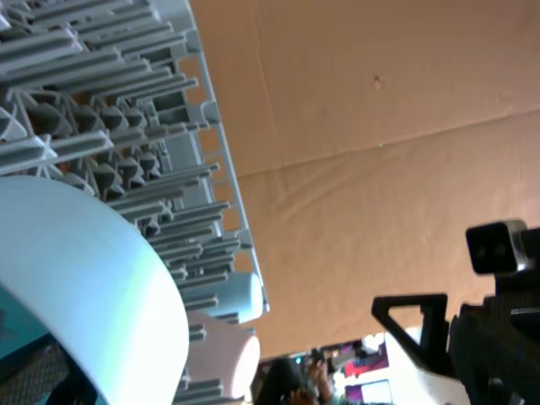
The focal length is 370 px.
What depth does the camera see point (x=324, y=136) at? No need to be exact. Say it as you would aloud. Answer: Sixty-eight centimetres.
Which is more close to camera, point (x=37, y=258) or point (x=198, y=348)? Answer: Point (x=37, y=258).
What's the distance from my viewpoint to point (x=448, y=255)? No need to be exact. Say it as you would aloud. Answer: Seventy-three centimetres.
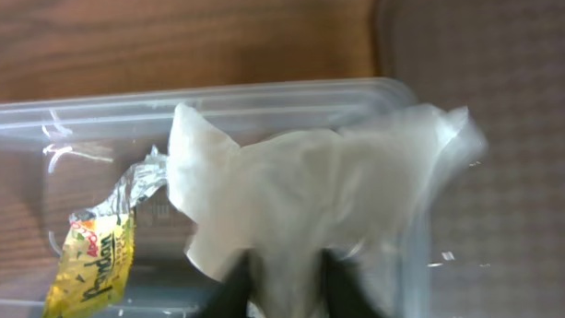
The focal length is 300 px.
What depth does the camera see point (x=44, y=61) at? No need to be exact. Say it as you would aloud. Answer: Twenty-nine centimetres.
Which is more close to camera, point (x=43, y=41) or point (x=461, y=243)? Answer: Point (x=461, y=243).
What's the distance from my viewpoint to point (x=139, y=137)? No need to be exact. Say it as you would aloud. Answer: Twenty-seven centimetres.
